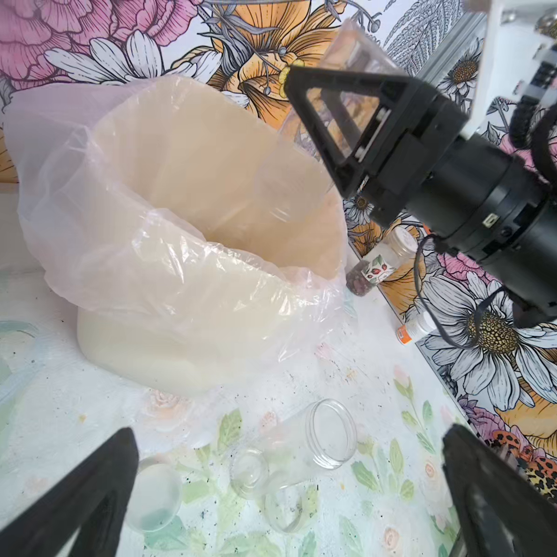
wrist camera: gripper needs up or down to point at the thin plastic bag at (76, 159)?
up

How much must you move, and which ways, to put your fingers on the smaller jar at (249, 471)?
2.2 inches left, 11.8 inches down, 7.1 inches forward

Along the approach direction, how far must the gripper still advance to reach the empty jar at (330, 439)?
4.7 inches

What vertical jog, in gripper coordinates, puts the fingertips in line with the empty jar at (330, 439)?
6.3 inches down

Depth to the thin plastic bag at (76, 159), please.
7.3 inches

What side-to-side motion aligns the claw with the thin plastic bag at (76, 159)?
5.1 inches left

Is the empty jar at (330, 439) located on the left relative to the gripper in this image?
no

